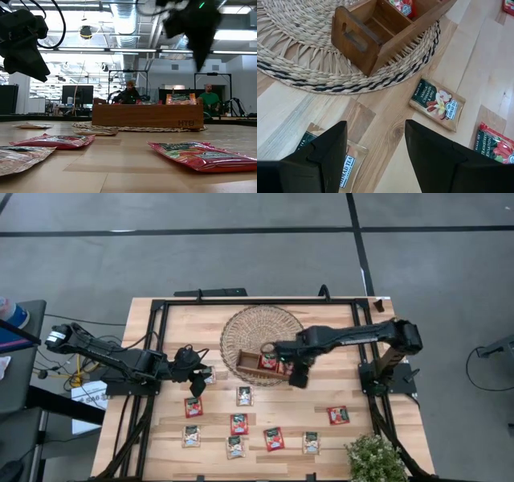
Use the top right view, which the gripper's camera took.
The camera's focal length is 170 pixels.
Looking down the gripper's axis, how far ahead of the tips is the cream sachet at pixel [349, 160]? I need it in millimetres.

63 millimetres

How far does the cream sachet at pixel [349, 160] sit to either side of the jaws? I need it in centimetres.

left 2.4 centimetres

